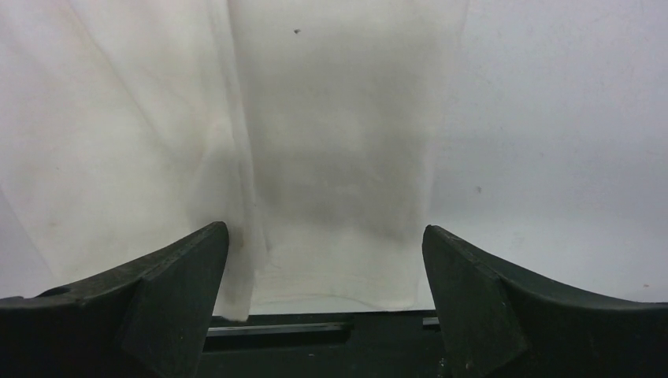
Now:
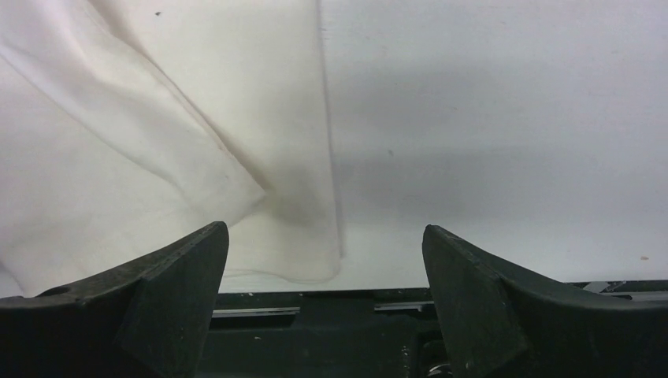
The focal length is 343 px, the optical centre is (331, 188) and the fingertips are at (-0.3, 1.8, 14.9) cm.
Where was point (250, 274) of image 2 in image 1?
[325, 298]
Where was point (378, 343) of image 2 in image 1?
[420, 356]
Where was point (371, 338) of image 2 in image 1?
[415, 351]
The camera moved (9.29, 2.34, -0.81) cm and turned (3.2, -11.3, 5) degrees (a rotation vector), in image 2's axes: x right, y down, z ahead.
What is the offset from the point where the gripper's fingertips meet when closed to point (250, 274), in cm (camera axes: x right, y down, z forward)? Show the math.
Match in image 1: (325, 298)
Lens distortion: small
Without the rotation = (325, 298) rotated by (-3.2, 11.3, -5) degrees = (405, 319)
Shift in x = 405 − 250 = 155 px
Pixels from centre = 405 − 331 = 74 px
Depth = (focal length × move right − pixels from centre × move ahead) ÷ shift = (343 × 9.29 − 74 × (-0.81)) ÷ 155 = (3186.47 − (-59.94)) ÷ 155 = 3246.41 ÷ 155 = 20.9 cm
Right of the camera = (x − centre x) × depth ÷ focal length = (250 − 331) × 20.9 ÷ 343 = -4.9 cm
Down from the camera = (y − centre y) × depth ÷ focal length = (274 − 188) × 20.9 ÷ 343 = 5.2 cm
Offset = (right, down, depth) − fingertips = (-4.9, 5.2, 20.9) − (-0.3, 1.8, 14.9) = (-4.6, 3.4, 6.0) cm
Would closing now pinch that exact spot? no
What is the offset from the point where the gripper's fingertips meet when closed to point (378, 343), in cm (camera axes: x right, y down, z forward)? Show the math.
Match in image 1: (420, 356)
Lens distortion: small
Without the rotation = (420, 356) rotated by (-3.2, 11.3, -5) degrees = (519, 383)
Shift in x = 519 − 378 = 141 px
Pixels from centre = 519 − 331 = 188 px
Depth = (focal length × move right − pixels from centre × move ahead) ÷ shift = (343 × 9.29 − 188 × (-0.81)) ÷ 141 = (3186.47 − (-152.28)) ÷ 141 = 3338.75 ÷ 141 = 23.7 cm
Right of the camera = (x − centre x) × depth ÷ focal length = (378 − 331) × 23.7 ÷ 343 = 3.2 cm
Down from the camera = (y − centre y) × depth ÷ focal length = (343 − 188) × 23.7 ÷ 343 = 10.7 cm
Offset = (right, down, depth) − fingertips = (3.2, 10.7, 23.7) − (-0.3, 1.8, 14.9) = (3.5, 8.9, 8.8) cm
Would closing now pinch that exact spot? no
